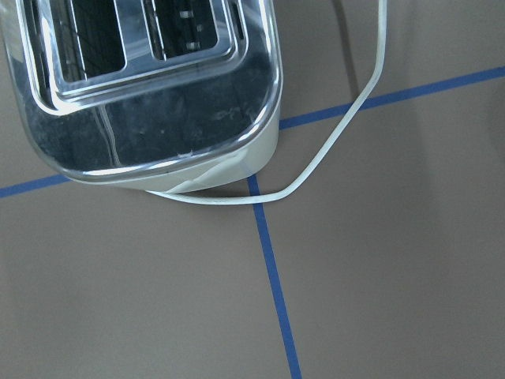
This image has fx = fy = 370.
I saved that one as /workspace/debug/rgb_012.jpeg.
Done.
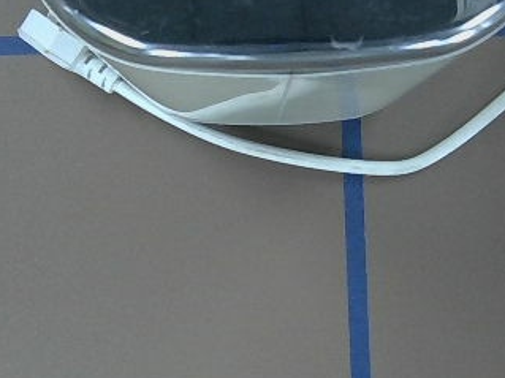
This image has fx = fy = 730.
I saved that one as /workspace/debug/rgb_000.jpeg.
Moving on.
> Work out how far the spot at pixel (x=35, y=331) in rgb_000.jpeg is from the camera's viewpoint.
15.2 inches
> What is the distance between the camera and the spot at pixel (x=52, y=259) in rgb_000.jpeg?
15.2 inches
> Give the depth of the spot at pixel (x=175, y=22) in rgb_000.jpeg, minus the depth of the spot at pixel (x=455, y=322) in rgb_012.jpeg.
-6.5 inches
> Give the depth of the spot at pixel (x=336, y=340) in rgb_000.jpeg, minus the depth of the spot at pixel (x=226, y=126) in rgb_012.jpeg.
7.2 inches
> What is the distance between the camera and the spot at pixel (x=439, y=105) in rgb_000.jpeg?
15.1 inches
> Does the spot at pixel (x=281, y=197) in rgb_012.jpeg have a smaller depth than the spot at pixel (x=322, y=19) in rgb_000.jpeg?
No
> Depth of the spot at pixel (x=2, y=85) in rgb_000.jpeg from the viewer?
15.2 inches
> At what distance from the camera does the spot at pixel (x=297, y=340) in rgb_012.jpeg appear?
14.7 inches
